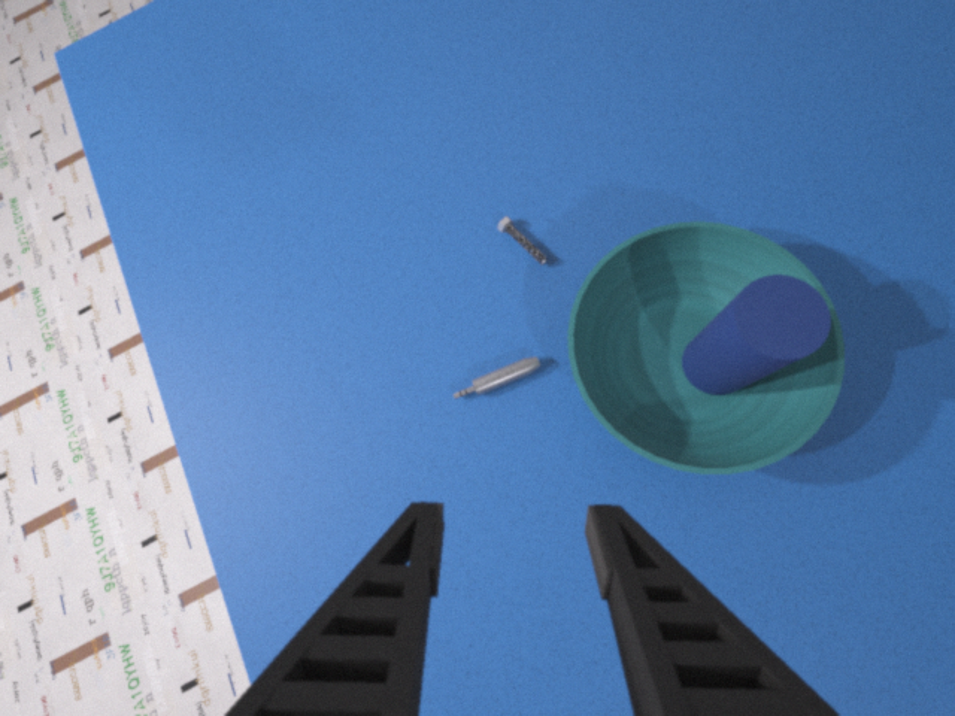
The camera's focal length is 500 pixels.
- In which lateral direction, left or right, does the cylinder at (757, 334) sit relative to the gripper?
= right
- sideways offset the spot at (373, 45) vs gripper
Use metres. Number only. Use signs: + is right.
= -0.090
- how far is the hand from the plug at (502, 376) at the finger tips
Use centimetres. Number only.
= 20.9
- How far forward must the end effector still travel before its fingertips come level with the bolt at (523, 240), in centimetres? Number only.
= 25.3
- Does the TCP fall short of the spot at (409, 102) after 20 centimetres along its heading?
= Yes.
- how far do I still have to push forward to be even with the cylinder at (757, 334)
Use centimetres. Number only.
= 12.4
